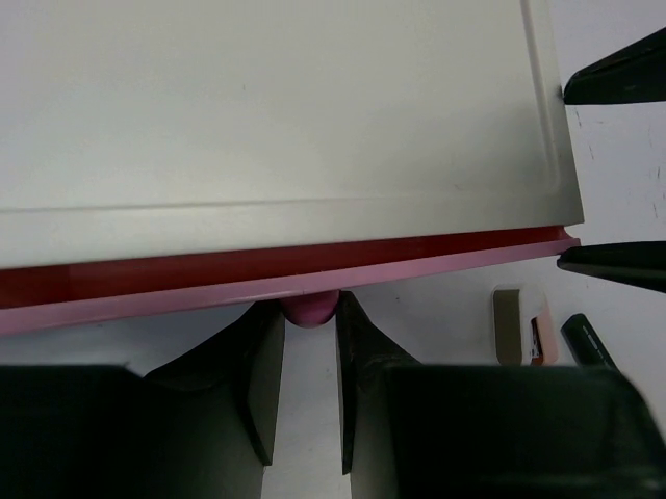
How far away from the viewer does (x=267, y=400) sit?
0.372 feet

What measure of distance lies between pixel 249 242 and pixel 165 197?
0.059ft

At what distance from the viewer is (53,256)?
70mm

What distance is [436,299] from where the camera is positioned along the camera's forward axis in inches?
11.61

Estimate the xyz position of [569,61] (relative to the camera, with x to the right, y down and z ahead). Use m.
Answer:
(0.238, -0.187, 0.393)

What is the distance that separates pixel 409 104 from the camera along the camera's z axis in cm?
10.4

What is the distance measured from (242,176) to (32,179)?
0.037m

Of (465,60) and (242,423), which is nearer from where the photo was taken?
(242,423)

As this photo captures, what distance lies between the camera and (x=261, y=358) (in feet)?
0.326

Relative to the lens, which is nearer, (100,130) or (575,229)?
(100,130)

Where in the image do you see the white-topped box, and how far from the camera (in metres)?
(271, 113), 0.088 metres

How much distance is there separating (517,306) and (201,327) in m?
0.218

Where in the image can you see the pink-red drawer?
[187, 283]

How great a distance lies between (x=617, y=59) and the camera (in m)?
0.115

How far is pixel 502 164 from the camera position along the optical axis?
0.378 ft

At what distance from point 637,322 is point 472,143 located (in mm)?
384

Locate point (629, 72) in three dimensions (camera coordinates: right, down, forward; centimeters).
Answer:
(8.6, -5.2, 11.5)

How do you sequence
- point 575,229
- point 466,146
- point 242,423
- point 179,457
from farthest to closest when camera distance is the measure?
point 575,229, point 466,146, point 242,423, point 179,457

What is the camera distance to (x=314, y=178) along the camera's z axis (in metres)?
0.090
